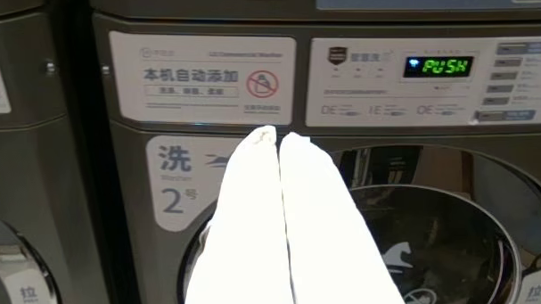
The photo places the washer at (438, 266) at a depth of 82.7 centimeters.
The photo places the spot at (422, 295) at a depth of 85.9 centimeters.
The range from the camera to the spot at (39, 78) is 64.1 centimeters.
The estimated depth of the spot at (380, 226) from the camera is 78.2 centimeters.
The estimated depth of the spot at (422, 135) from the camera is 67.2 centimeters.
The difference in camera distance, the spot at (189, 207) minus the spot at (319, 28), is 13.7 centimeters.
